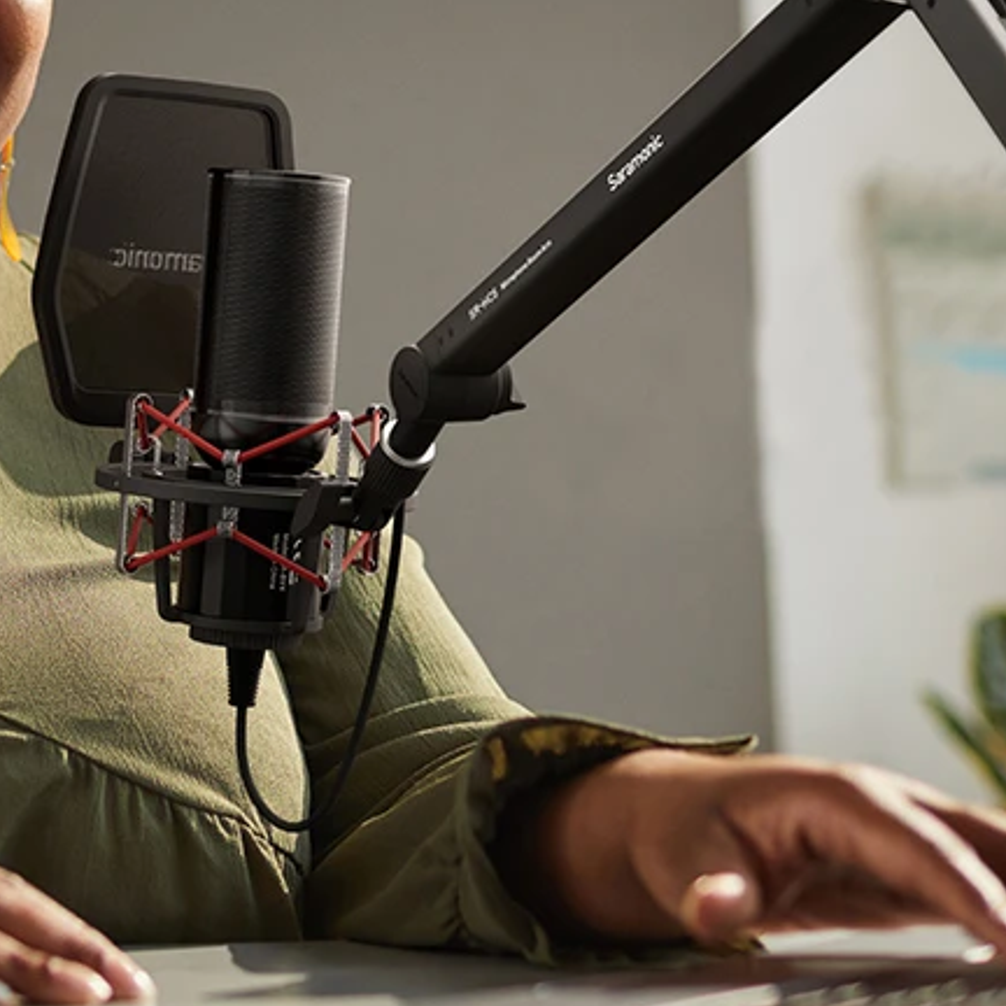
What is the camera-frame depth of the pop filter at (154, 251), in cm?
113.9
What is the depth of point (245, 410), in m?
0.907
